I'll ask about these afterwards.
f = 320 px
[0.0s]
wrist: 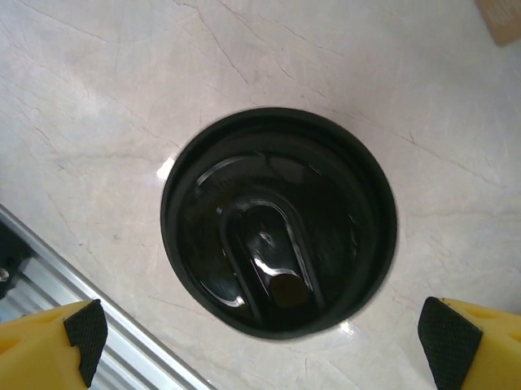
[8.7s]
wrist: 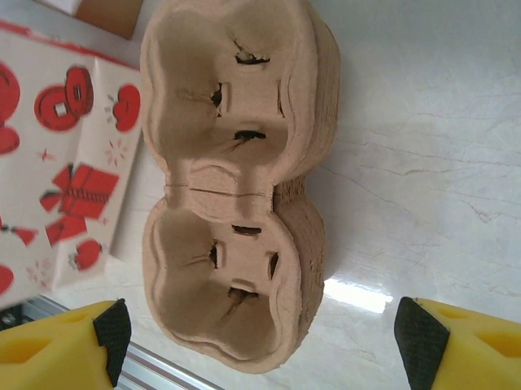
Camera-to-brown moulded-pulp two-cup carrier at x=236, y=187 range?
About 16.8 cm.
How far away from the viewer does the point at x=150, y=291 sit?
About 20.7 cm.
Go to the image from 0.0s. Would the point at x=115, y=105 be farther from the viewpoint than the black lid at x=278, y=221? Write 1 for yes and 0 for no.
1
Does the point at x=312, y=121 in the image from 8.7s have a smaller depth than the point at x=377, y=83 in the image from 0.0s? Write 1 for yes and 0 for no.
1
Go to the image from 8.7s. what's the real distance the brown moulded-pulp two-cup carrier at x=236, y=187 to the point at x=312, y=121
About 5.1 cm.
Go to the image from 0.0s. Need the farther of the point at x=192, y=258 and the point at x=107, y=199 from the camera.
The point at x=107, y=199.
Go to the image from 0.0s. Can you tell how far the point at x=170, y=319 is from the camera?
About 27.1 cm.
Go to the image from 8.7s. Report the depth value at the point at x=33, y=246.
About 27.7 cm.
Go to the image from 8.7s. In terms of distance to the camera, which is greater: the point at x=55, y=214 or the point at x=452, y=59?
The point at x=55, y=214.
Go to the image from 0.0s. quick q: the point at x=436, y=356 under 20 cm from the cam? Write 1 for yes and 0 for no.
1
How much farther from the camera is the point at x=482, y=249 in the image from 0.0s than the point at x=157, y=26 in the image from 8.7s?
3.0 cm.
